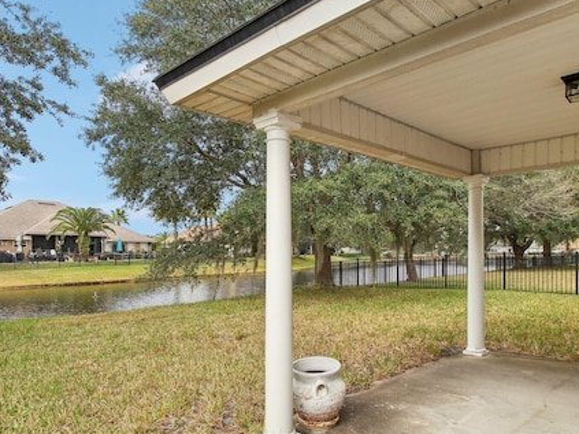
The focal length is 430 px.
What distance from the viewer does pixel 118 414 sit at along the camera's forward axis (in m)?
3.42

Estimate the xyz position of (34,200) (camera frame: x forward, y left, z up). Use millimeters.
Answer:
(40188, 24039, 1508)

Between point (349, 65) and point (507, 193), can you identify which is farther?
point (507, 193)

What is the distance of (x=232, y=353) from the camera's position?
5.43 m

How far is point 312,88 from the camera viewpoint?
2.85m

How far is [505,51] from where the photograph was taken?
108 inches

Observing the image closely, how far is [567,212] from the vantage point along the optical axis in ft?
51.8

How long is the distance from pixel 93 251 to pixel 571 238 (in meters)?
35.7

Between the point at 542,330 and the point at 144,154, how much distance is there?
854 cm

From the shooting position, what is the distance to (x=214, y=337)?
6.63 m

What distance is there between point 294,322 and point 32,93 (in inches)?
253

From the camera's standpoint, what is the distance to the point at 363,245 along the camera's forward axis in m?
9.96

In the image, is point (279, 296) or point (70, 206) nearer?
point (279, 296)

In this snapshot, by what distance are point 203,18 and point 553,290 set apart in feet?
38.3

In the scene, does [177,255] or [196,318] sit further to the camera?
[177,255]

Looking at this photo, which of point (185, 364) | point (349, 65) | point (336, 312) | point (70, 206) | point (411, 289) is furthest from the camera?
point (70, 206)

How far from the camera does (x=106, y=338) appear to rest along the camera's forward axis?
6.77 metres

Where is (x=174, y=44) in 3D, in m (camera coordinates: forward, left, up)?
(9.25, 2.45, 3.65)

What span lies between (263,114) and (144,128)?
7816mm

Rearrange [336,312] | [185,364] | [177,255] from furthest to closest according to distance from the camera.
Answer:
[177,255] > [336,312] > [185,364]

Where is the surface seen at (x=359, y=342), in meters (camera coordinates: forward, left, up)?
(5.92, -0.96, -1.75)

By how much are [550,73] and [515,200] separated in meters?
13.0

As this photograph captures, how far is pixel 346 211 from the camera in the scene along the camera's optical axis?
31.5 ft
